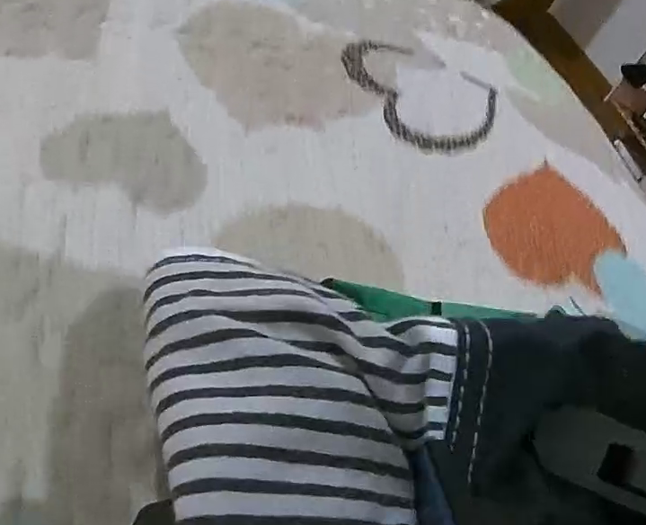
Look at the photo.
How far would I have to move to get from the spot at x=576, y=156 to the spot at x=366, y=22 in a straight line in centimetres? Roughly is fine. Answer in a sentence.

I get 18 centimetres.

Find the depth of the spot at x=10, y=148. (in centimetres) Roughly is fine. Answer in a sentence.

It's about 19 centimetres away.

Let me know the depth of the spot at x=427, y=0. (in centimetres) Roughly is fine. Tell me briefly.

Close to 48 centimetres.

